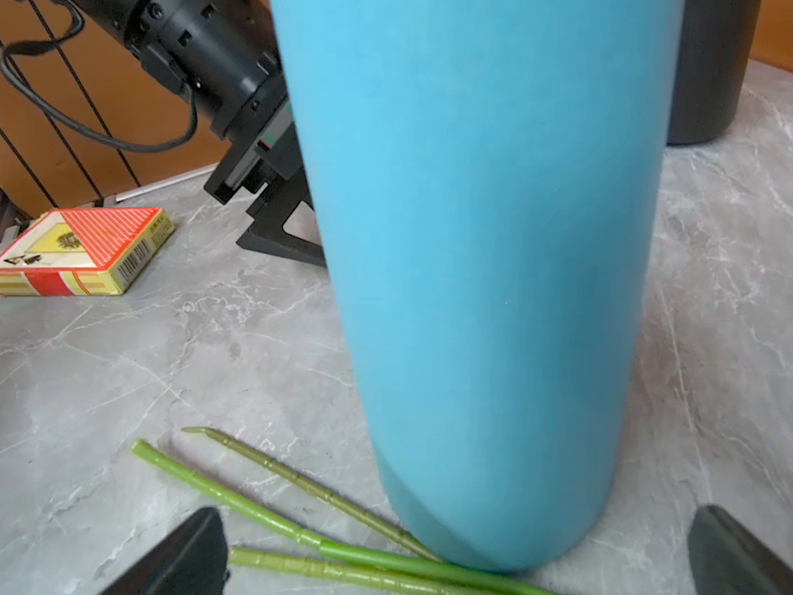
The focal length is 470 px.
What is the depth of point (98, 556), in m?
0.196
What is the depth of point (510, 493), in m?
0.139
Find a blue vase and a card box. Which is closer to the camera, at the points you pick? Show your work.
Blue vase: at (477, 216), depth: about 8.7 cm
Card box: at (81, 253), depth: about 31.6 cm
Depths: 8.7 < 31.6
Closer: blue vase
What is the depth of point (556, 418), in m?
0.123
